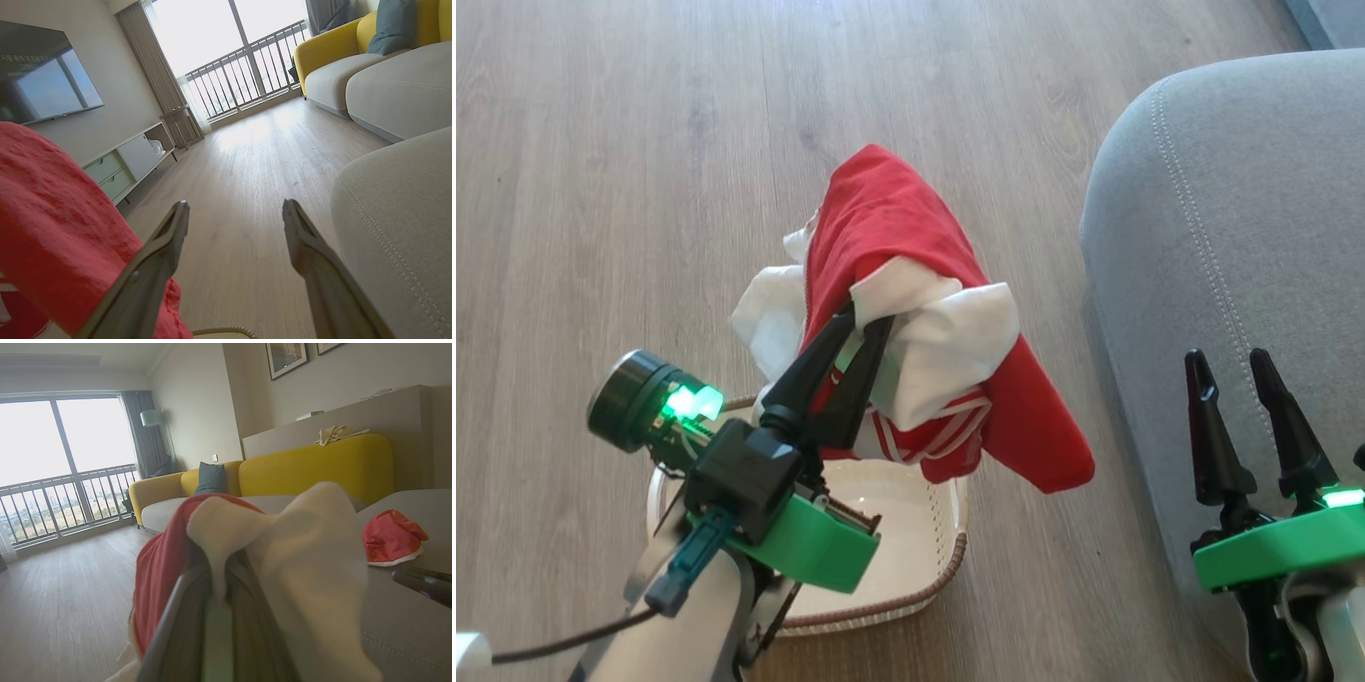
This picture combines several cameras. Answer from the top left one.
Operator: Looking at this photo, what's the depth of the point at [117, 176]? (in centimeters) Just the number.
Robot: 175.5
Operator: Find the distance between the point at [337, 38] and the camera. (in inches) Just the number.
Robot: 86.6
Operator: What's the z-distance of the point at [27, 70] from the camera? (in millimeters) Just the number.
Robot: 1621
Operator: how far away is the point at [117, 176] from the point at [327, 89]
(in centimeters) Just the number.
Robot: 169.5
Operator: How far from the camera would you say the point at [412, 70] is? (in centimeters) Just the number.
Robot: 88.2
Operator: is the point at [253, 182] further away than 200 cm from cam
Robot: No
